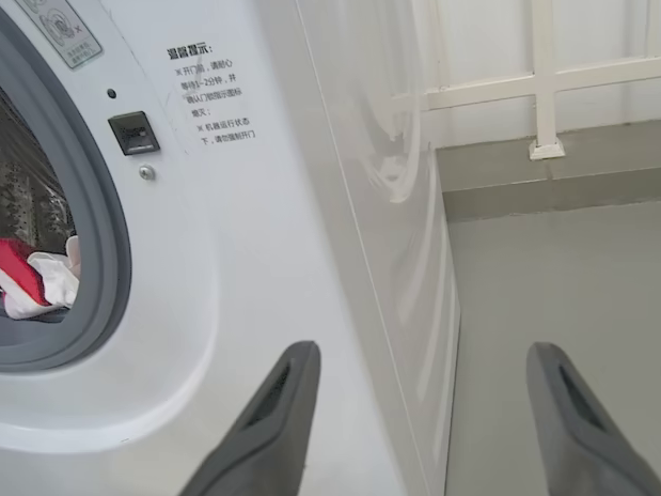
I need to know which is nearer the camera, the surface at 176,129 or the surface at 73,279.
A: the surface at 73,279
B: the surface at 176,129
B
I need to know which is nearer the camera, the surface at 219,479 or the surface at 393,89.
A: the surface at 219,479
B: the surface at 393,89
A
I need to know which is nearer the camera, the surface at 124,136 or the surface at 514,430.
A: the surface at 514,430
B: the surface at 124,136
B
